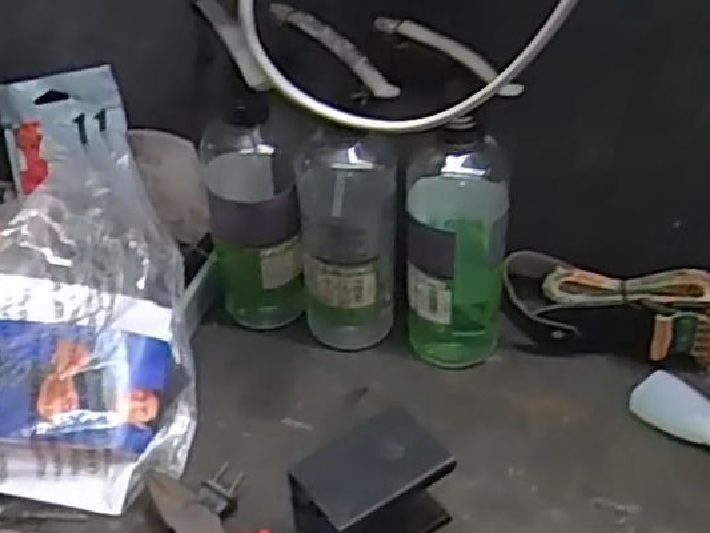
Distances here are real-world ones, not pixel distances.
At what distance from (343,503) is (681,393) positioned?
0.801ft

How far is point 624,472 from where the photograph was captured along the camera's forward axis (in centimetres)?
56.6

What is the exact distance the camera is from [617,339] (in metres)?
0.621

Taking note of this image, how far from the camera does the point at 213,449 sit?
588 millimetres

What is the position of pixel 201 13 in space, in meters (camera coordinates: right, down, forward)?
(-0.095, -0.157, 0.560)

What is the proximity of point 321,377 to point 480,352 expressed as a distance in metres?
0.114

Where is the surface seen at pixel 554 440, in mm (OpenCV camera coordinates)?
(130, 113, 593)

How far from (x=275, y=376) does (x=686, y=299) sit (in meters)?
0.282

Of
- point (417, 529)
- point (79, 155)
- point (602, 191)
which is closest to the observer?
point (417, 529)

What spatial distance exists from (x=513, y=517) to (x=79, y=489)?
268 millimetres

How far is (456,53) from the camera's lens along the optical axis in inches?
21.37

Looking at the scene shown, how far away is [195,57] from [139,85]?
0.076 meters

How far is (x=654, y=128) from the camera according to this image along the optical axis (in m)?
0.556

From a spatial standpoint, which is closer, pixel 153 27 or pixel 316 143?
pixel 316 143

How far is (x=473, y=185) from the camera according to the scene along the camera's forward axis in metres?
0.596

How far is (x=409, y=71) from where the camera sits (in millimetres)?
522

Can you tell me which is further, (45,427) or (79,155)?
(79,155)

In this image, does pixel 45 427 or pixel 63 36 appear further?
pixel 63 36

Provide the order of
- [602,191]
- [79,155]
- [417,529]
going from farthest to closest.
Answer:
[79,155] → [602,191] → [417,529]

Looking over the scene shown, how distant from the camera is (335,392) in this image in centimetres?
62.8

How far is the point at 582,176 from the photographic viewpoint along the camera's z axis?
1.937 feet

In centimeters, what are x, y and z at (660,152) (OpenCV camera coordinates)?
(18.9, -7.1, 56.7)

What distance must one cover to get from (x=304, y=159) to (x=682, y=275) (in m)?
0.265
